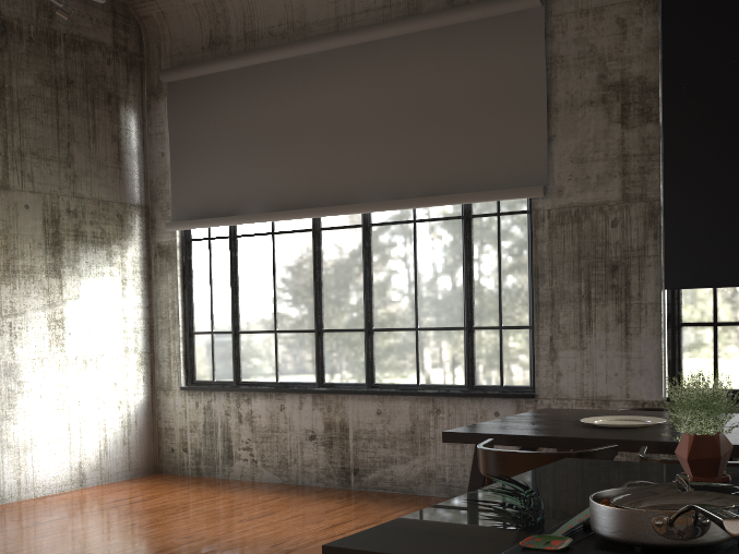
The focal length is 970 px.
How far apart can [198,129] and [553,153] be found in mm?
4135

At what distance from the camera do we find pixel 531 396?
8487mm

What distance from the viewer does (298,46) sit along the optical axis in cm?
984

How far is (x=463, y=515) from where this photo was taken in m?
2.03

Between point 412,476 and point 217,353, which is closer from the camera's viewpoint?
point 412,476

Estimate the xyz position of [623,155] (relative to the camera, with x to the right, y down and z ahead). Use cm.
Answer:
(213, -101, 816)

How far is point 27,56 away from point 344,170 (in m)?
3.33

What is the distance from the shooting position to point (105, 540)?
755cm

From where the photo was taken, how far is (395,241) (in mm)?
9474

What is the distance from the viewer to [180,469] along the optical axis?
10.8 meters

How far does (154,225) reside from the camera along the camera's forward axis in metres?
11.1

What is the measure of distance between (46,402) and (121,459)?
1194 mm

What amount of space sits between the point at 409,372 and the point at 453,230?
1.43 meters

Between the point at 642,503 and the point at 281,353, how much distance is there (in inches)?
341

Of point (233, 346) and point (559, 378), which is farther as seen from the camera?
point (233, 346)

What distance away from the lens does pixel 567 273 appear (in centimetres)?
840

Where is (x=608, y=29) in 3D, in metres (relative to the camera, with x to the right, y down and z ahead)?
(2.01, -2.06, 8.27)

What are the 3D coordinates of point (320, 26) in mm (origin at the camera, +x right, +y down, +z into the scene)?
(-484, -2478, 9902)

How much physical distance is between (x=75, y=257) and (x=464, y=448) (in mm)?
4524

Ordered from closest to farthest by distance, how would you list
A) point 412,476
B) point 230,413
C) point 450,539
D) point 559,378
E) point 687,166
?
1. point 450,539
2. point 687,166
3. point 559,378
4. point 412,476
5. point 230,413

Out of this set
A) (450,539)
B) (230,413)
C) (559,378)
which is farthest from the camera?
(230,413)

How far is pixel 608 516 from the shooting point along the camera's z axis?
5.51 ft
